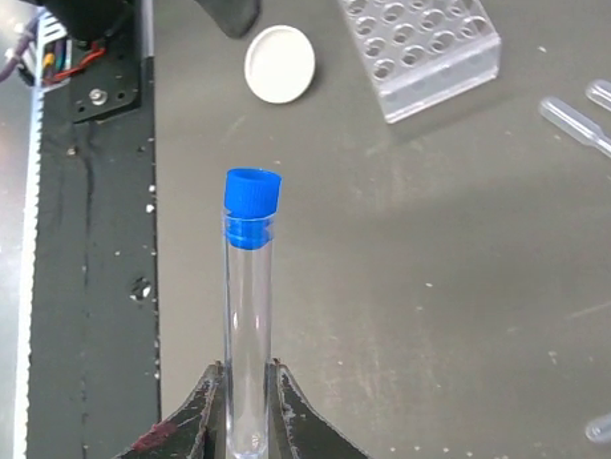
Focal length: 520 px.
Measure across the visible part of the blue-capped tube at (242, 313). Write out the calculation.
Real span ~ 1.2 cm
Edges: (226, 313), (270, 315)
Span in pixels = sqrt((270 - 226)**2 + (315 - 313)**2) = 44 px
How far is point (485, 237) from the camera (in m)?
0.316
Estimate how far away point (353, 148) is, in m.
0.361
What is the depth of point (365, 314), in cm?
33.1
